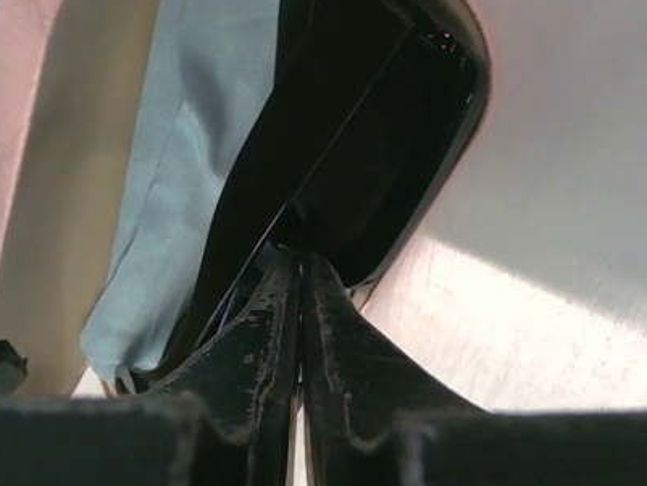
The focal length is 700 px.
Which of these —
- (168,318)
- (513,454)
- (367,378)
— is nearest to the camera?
(513,454)

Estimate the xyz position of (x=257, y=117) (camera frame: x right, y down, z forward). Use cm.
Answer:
(-1.3, -2.5, 13.8)

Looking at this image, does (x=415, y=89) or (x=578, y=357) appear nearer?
(x=415, y=89)

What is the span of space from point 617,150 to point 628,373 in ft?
0.159

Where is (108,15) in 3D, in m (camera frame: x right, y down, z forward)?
(-0.037, -0.039, 0.116)

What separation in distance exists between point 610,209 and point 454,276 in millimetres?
38

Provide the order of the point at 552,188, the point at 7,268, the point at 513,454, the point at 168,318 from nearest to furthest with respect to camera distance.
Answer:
the point at 513,454 → the point at 7,268 → the point at 552,188 → the point at 168,318

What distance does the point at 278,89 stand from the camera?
12.2 centimetres

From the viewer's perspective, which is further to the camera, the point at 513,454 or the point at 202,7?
the point at 202,7

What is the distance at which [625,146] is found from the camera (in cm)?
13.3

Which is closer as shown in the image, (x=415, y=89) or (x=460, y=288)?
(x=415, y=89)

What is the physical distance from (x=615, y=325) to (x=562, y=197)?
29mm

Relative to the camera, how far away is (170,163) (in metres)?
0.151

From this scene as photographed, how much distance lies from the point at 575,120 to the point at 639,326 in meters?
0.045

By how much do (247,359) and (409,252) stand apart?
0.081 metres

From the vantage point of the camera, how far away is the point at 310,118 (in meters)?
0.122

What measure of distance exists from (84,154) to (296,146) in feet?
0.143

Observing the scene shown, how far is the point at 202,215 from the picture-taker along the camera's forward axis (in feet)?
0.508

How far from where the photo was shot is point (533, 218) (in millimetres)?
147

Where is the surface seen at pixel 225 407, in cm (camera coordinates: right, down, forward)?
(-1.0, 1.7, 7.4)

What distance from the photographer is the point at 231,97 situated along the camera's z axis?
13.8 cm

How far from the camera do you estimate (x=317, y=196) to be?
0.131m

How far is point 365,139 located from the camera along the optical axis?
0.123m
